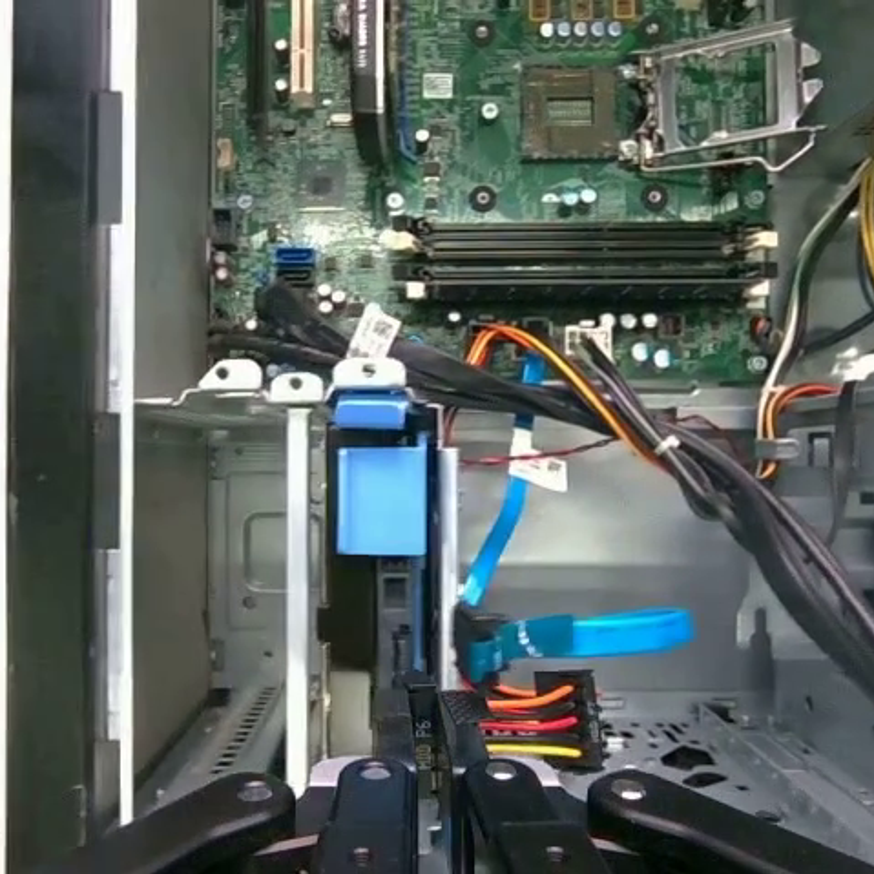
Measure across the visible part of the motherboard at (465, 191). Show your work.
Actual size ≈ 24.2 cm
Edges: (216, 191), (767, 191)
Size in pixels = 767 - 216 = 551 px
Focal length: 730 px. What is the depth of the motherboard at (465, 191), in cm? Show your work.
Distance from the camera = focal length · actual size / size in pixels = 730 · 24.2 / 551 = 32.1 cm
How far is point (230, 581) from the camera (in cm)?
33.3
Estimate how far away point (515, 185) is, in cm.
31.9
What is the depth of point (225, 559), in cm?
33.3
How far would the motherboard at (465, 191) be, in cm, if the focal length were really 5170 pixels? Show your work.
Distance from the camera = focal length · actual size / size in pixels = 5170 · 24.2 / 551 = 227.1 cm
